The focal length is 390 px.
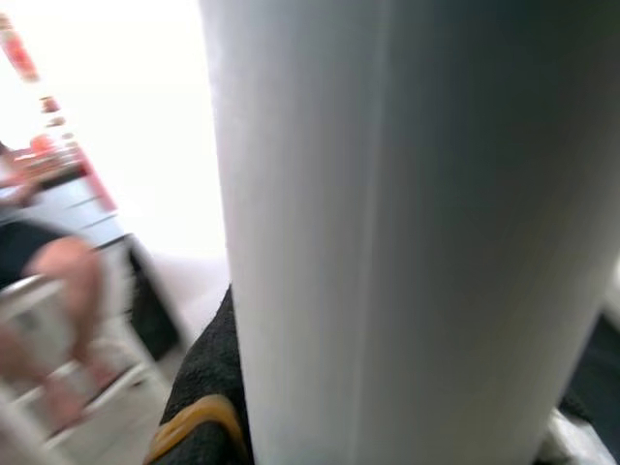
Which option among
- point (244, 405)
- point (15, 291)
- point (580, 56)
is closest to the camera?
point (580, 56)

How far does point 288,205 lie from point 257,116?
0.42 inches

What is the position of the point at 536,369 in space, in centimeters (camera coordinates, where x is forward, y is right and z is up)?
(5.4, 3.1, -1.9)

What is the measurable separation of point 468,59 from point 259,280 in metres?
0.036

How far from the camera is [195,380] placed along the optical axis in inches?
2.53

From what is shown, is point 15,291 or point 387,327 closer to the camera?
point 387,327

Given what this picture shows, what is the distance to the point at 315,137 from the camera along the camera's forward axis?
4.0cm

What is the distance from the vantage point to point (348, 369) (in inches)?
2.10

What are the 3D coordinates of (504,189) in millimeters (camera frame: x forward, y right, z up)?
(39, 20, 4)

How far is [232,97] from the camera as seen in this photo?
0.042 metres

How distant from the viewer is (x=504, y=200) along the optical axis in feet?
0.131

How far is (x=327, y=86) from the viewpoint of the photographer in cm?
3.6

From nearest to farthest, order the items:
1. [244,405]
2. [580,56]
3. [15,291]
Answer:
[580,56], [244,405], [15,291]

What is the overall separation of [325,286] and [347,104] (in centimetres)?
2.3

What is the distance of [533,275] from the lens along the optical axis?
0.045 m

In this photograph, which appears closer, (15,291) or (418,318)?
(418,318)

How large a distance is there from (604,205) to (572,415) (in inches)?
1.68

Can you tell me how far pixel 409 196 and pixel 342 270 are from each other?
13mm

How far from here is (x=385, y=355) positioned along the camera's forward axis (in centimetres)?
5.1

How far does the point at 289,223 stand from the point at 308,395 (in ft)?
0.091

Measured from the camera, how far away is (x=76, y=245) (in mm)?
978

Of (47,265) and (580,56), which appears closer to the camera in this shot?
(580,56)

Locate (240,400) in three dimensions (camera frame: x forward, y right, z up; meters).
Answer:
(0.064, -0.012, -0.028)
